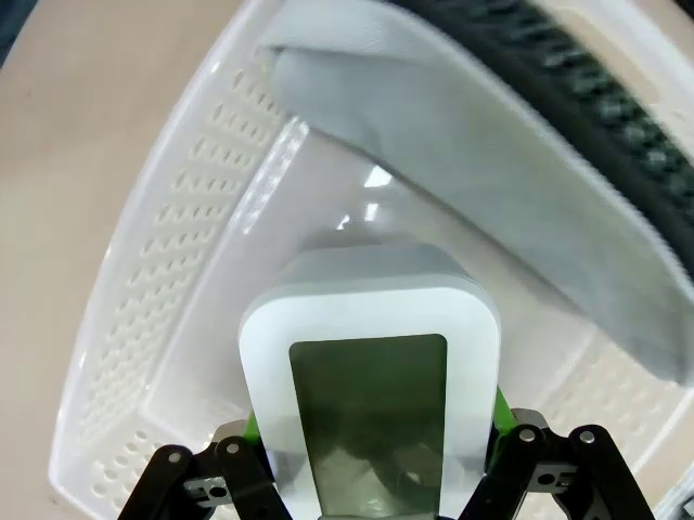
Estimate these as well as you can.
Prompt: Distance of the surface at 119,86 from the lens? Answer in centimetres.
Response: 16.7 centimetres

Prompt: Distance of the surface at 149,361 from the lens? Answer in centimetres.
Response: 17.6 centimetres

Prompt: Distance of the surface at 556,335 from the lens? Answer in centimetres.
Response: 18.3 centimetres

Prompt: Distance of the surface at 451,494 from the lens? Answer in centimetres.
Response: 9.5 centimetres

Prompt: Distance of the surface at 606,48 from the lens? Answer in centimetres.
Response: 15.8 centimetres

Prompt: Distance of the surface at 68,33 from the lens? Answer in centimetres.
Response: 16.1 centimetres

